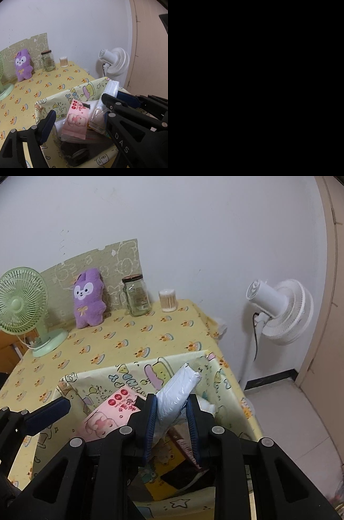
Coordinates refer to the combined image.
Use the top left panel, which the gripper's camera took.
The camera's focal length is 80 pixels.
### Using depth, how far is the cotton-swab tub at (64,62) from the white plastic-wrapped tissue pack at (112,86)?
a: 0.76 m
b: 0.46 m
b: 0.46 m

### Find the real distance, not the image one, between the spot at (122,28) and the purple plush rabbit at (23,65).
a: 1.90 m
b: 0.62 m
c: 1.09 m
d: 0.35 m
c: 1.09 m

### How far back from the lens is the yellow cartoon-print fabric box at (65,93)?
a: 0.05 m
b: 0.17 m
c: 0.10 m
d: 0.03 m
b: 0.17 m

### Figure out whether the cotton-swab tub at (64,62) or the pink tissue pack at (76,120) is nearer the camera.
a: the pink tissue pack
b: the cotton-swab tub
a: the pink tissue pack

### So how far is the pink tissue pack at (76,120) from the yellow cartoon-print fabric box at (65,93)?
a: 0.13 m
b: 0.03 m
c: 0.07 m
c: 0.07 m

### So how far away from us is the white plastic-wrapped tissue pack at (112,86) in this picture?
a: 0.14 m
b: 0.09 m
a: 0.14 m

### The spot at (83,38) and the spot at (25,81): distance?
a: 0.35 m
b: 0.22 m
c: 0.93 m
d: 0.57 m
d: 0.57 m

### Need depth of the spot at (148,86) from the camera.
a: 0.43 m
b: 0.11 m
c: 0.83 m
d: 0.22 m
c: 0.83 m

